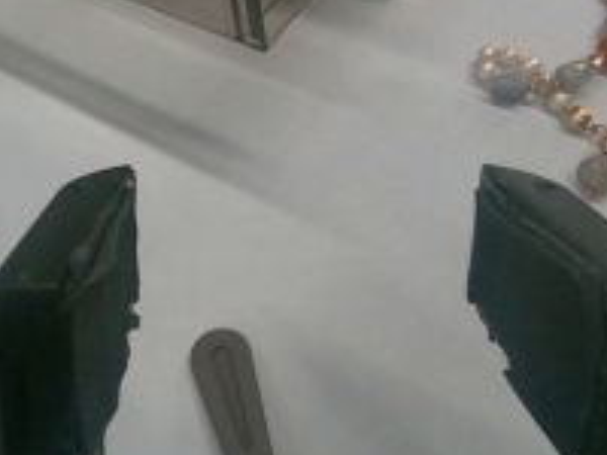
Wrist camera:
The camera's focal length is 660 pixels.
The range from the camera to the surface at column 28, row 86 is 19 cm.
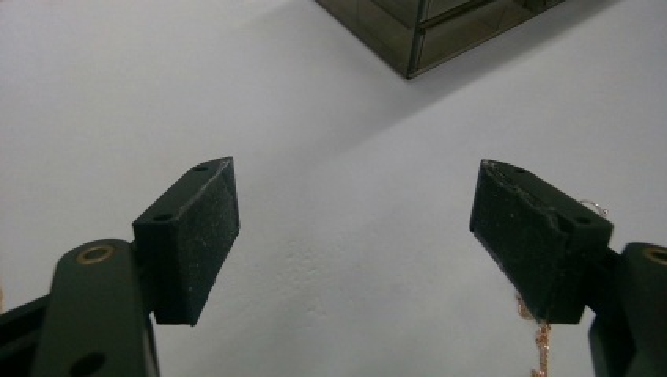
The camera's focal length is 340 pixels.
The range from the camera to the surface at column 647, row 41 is 23 cm.
